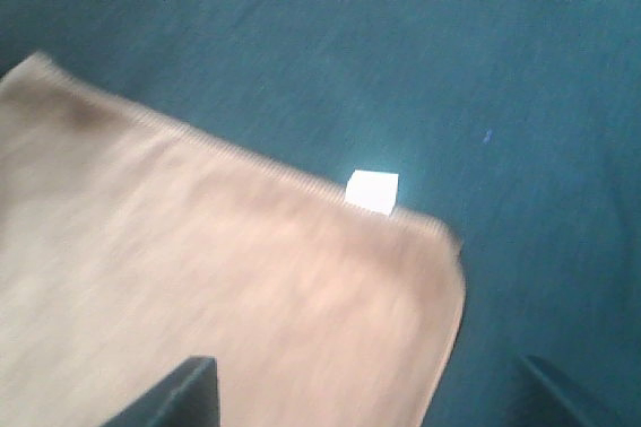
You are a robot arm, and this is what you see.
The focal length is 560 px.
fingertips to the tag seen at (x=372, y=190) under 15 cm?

Nope.

